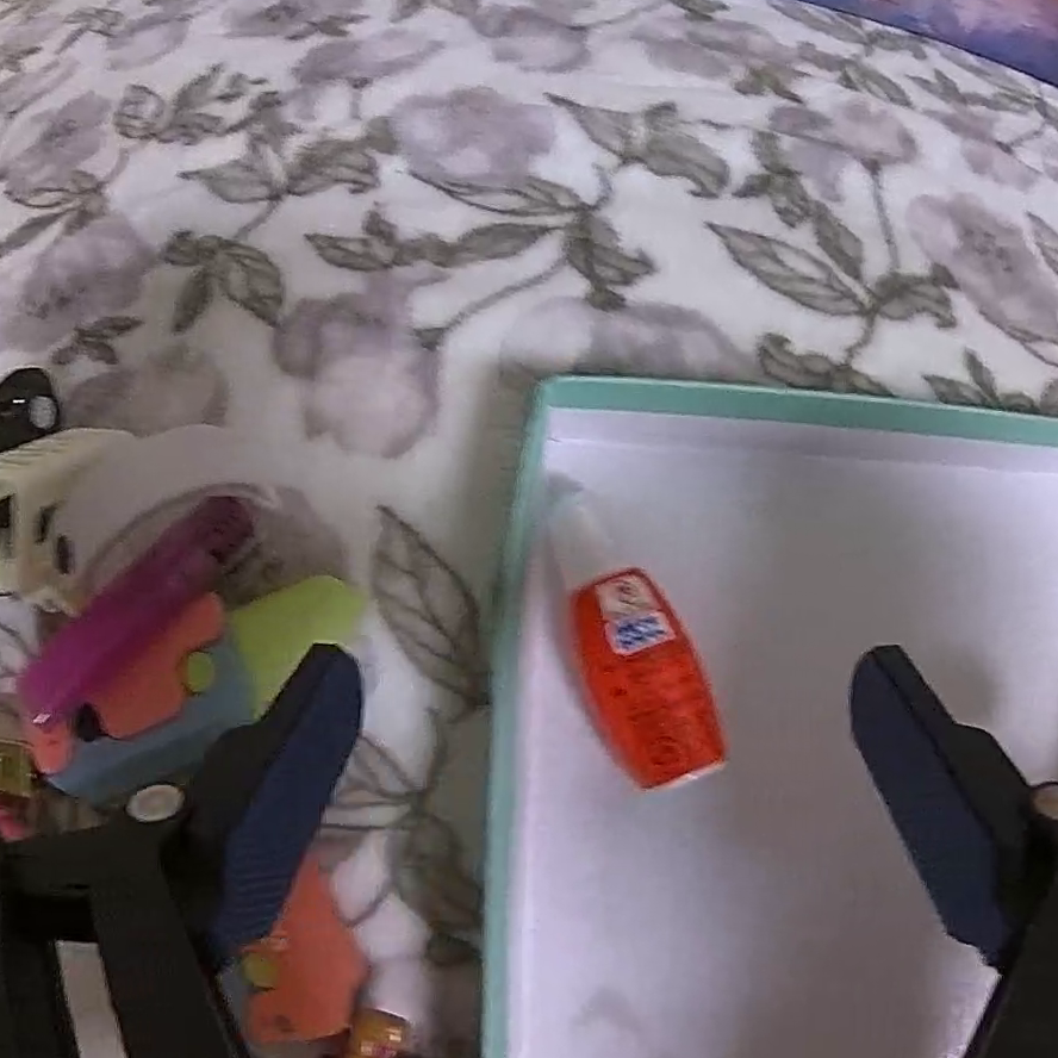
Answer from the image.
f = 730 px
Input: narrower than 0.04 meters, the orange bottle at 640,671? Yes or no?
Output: yes
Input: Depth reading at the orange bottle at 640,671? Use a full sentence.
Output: Seen from the camera, the orange bottle at 640,671 lies at a depth of 0.161 meters.
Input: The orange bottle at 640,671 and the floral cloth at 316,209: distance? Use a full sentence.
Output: Measured point to point, the orange bottle at 640,671 and the floral cloth at 316,209 are 0.191 meters apart.
